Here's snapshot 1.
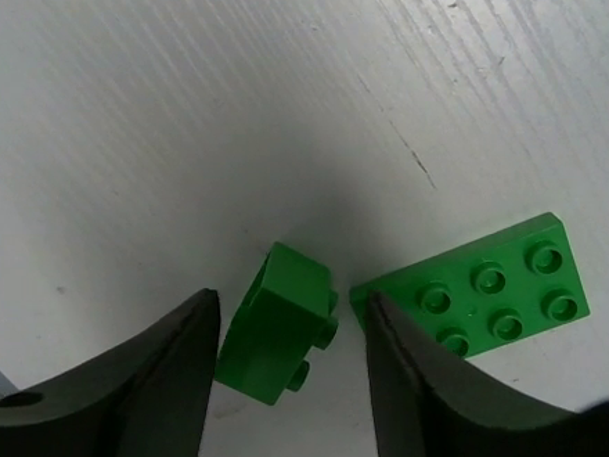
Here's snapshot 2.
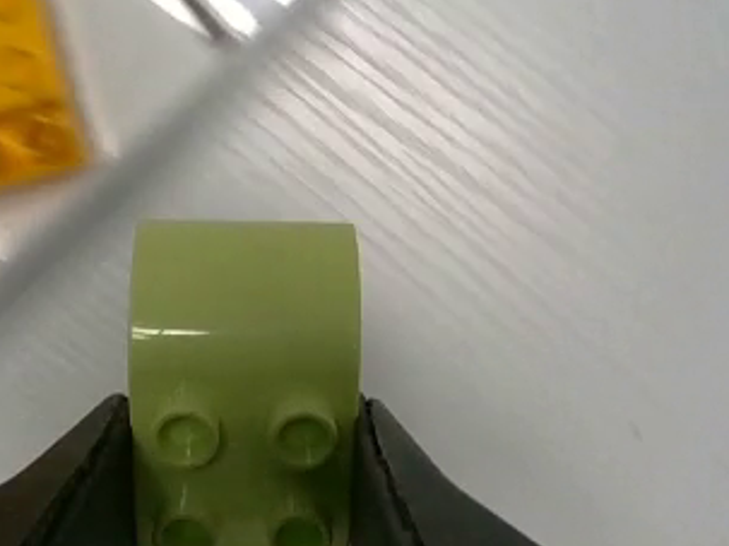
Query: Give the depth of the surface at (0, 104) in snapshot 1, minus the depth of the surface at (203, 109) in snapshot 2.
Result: -0.069 metres.
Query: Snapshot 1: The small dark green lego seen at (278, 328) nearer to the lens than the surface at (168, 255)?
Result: Yes.
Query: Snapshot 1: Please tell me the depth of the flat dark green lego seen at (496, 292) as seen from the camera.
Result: ~0.151 metres.
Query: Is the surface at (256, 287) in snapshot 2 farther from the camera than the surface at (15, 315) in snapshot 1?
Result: No.
